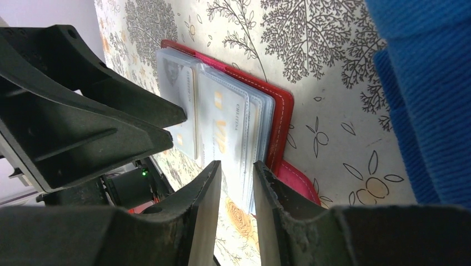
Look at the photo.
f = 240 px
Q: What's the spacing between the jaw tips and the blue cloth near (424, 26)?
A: 11.5 centimetres
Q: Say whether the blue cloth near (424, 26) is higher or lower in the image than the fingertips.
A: higher
